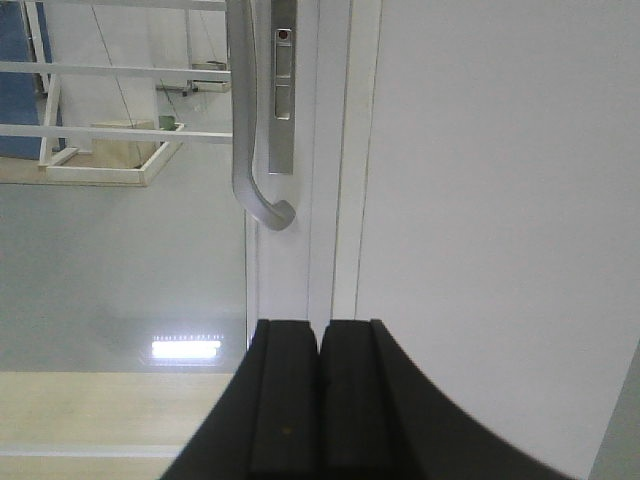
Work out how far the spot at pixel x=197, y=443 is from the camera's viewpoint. About 74 mm from the camera.
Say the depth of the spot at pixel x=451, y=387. I'd estimate 694 mm.
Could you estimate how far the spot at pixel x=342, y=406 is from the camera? Somewhere near 85 mm.
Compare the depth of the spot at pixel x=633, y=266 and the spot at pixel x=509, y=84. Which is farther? The spot at pixel x=633, y=266 lies farther out.
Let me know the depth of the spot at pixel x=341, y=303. Depth: 619 mm.
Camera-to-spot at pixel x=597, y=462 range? Close to 778 mm.
